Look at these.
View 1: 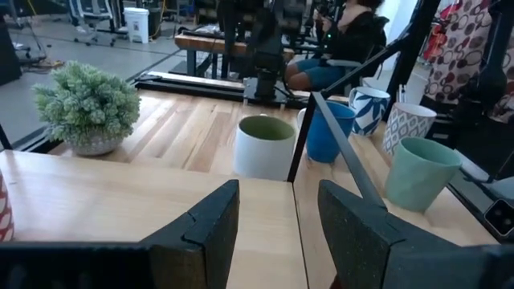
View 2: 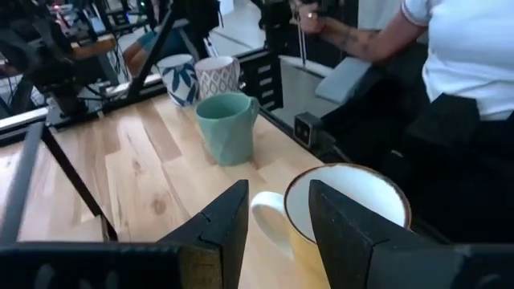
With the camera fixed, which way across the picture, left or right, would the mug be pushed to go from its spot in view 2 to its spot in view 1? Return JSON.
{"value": "right"}
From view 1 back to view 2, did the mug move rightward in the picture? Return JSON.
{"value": "no"}
